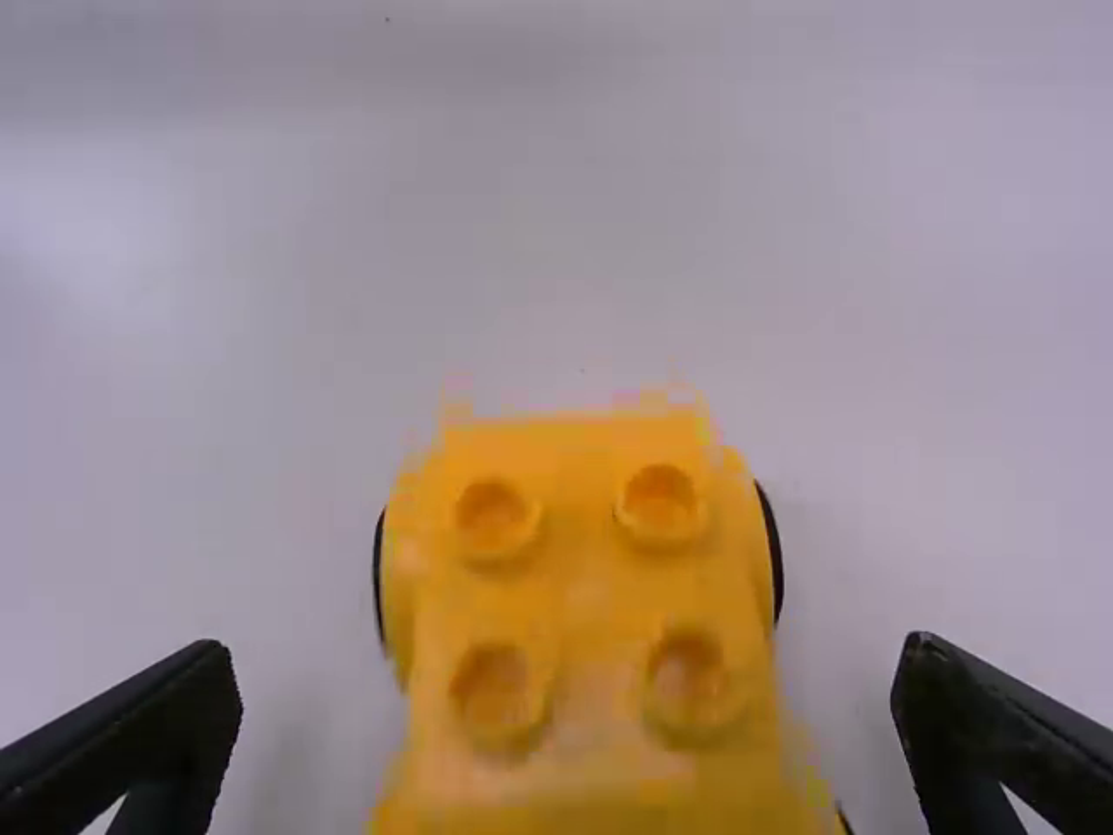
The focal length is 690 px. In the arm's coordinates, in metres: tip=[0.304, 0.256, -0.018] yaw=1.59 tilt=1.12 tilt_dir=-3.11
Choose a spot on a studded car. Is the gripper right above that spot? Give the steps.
Studded car: at (581, 609)
Where the gripper would land: (563, 675)
Error right in the picture ≈ 0.003 m
Error up in the picture ≈ -0.003 m
Picture right, in the arm's axes = (cos(yaw), sin(yaw)) = (cos(1.59), sin(1.59)) = (-0.019, 1.000)
Picture up, in the arm's axes = (-sin(yaw), cos(yaw)) = (-1.000, -0.019)
Move = error right * picture right + error up * picture up = 0.003 * (-0.019, 1.000) + (-0.003) * (-1.000, -0.019) = (0.003, 0.003) m
New position = tip + move = (0.304, 0.256) + (0.003, 0.003) = (0.307, 0.259) m
Length of the move = sqrt(0.003^2 + 0.003^2) = 0.004 m
Lined up (within 0.02 m)? 0.004 < 0.02, so yes
